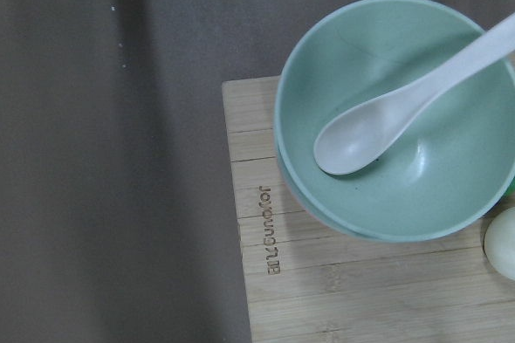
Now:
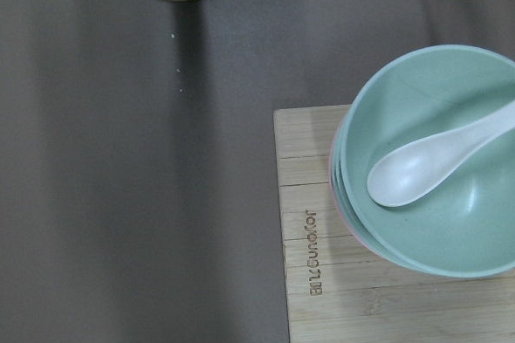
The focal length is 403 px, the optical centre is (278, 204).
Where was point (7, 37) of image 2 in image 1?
out of view
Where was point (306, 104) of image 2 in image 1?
[257, 75]
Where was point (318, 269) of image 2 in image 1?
[275, 247]
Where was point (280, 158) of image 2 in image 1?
[230, 132]
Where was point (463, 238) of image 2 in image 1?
[414, 204]
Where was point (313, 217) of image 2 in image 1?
[268, 193]
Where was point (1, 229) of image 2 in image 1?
out of view
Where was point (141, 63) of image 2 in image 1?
[81, 38]
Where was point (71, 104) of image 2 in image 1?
[8, 85]
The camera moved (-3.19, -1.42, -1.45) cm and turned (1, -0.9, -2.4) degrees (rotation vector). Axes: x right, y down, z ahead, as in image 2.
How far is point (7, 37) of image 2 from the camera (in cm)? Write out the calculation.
Match in image 1: out of view, so can't triangulate
Depth by eye ~ 34.1 cm
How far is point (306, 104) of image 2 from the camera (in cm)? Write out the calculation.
Match in image 1: (257, 75)
Lens distortion: small
With the camera's turn undone = (257, 75) rotated by (-1, 0.9, 2.4) degrees = (269, 82)
Parallax in x = 269 - 306 = -37 px
Pixels from centre = 269 - 278 = -9 px
Depth = (focal length * move right - pixels from centre * move ahead) / parallax = (403 * (-3.19) - (-9) * (-1.45)) / (-37) = (-1285.57 - 13.05) / (-37) = -1298.62 / (-37) = 35.1 cm
